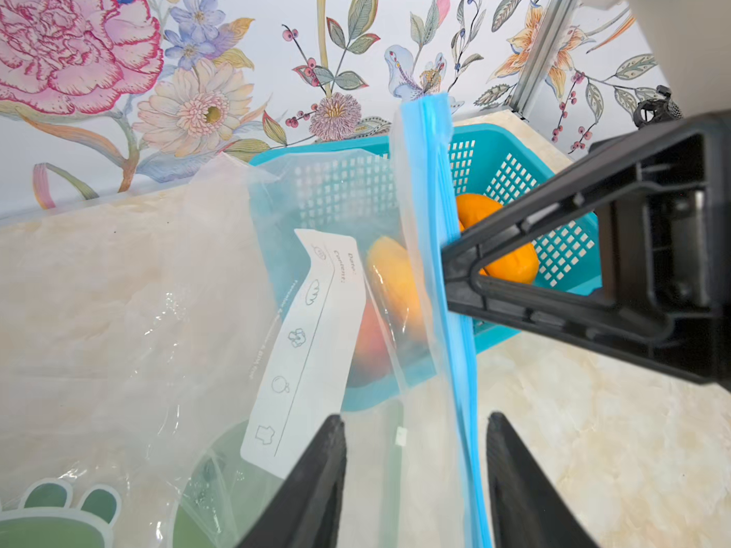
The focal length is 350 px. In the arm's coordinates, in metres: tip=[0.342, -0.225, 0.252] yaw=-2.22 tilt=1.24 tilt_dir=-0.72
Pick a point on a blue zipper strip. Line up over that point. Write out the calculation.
Blue zipper strip: pixel (436, 236)
Going straight down, the gripper lands at: (351, 535)
Offset right in the picture ≈ -0.001 m
Offset up in the picture ≈ 0.044 m
Picture right, in the arm's axes = (cos(yaw), sin(yaw)) = (cos(-2.22), sin(-2.22)) = (-0.605, -0.797)
Picture up, in the arm's axes = (-sin(yaw), cos(yaw)) = (0.797, -0.605)
Move = offset right × picture right + offset up × picture up = -0.001 × (-0.605, -0.797) + 0.044 × (0.797, -0.605) = (0.036, -0.026) m
New position = tip + move = (0.342, -0.225) + (0.036, -0.026) = (0.378, -0.251) m
Distance to move = √(0.036² + (-0.026)²) = 0.044 m
Lined up already (within 0.02 m)? 0.044 ≥ 0.02, so no
